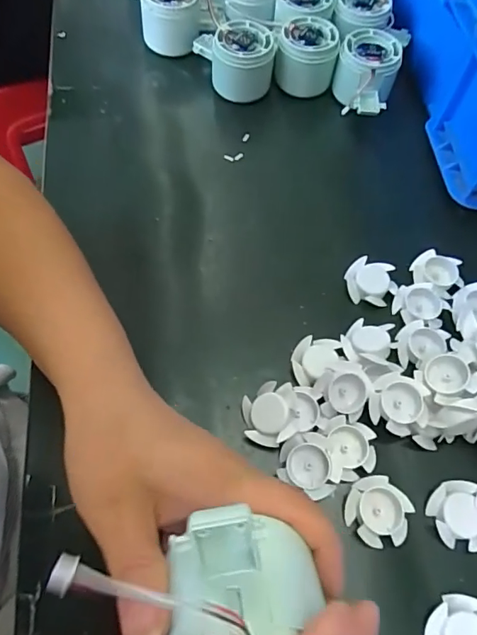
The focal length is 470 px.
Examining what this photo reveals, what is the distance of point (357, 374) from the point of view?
324mm

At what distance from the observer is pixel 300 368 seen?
1.120 ft

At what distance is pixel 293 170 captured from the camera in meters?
0.44

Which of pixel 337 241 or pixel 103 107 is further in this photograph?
pixel 103 107

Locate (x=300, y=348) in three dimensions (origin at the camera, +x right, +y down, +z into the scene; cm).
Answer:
(4.6, 2.3, 34.9)

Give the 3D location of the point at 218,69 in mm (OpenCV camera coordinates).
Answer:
(-19, -240, 453)

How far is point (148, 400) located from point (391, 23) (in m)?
0.46

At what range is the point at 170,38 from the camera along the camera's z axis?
1.544 ft

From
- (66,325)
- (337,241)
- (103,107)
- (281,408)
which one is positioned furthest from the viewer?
(103,107)

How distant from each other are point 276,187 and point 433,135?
0.511ft

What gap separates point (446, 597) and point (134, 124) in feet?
1.48

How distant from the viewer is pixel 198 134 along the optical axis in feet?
1.48

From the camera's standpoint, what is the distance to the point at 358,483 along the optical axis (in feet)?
1.03

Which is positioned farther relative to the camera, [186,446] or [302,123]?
[302,123]

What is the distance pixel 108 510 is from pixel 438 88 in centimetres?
45.2

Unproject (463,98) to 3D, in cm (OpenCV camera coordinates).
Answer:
(19.1, -18.7, 39.9)

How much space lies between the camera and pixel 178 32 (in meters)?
0.46

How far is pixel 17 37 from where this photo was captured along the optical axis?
0.69 metres

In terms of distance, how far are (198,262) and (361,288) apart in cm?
13.4

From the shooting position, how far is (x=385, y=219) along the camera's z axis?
0.43m

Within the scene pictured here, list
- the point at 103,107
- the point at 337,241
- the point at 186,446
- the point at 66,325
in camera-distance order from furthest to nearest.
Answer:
the point at 103,107
the point at 337,241
the point at 66,325
the point at 186,446

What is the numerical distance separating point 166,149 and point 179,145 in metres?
0.01

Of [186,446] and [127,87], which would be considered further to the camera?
[127,87]
